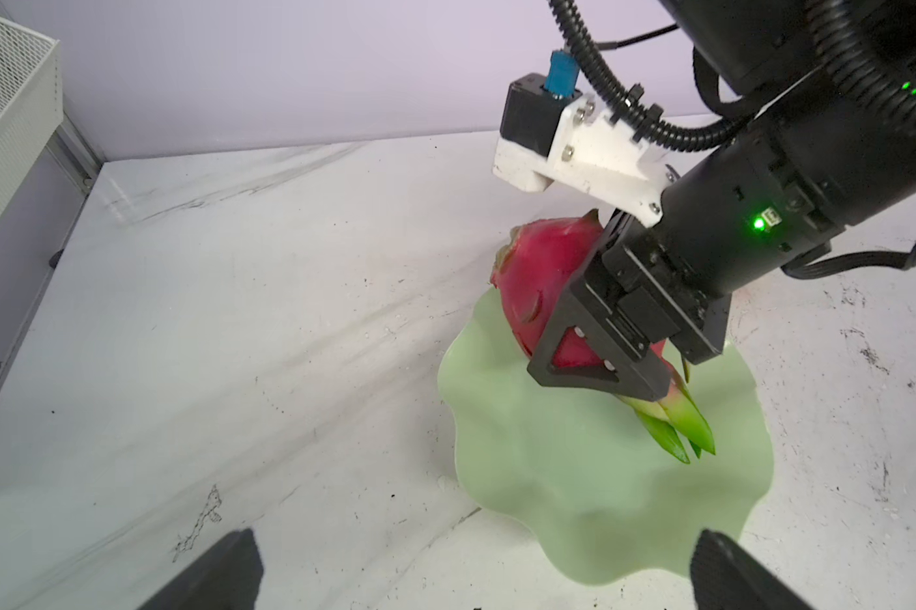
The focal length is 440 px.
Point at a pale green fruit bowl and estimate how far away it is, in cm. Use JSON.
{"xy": [562, 463], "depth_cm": 30.6}
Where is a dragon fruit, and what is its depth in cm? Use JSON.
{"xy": [544, 251], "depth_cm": 24.6}
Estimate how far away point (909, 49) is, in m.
0.136
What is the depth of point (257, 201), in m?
0.493
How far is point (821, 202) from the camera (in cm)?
16.2
